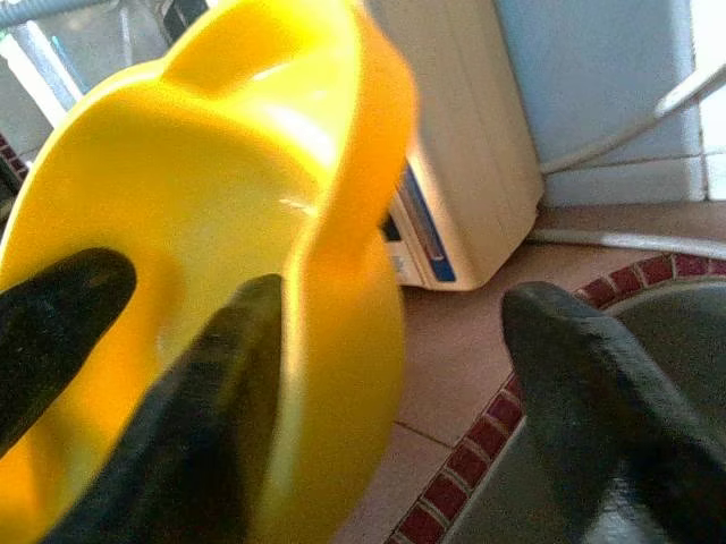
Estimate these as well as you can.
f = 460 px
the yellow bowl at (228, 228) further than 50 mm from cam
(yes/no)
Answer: Yes
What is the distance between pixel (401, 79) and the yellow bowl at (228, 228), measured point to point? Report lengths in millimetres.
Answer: Around 77 mm.
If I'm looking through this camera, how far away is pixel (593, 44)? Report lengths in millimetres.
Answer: The depth is 323 mm.
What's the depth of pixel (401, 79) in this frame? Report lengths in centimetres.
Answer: Close to 6.4 cm.
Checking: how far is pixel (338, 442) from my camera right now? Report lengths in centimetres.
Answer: Roughly 6.7 cm from the viewpoint.
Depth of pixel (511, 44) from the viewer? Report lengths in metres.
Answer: Its depth is about 0.363 m.
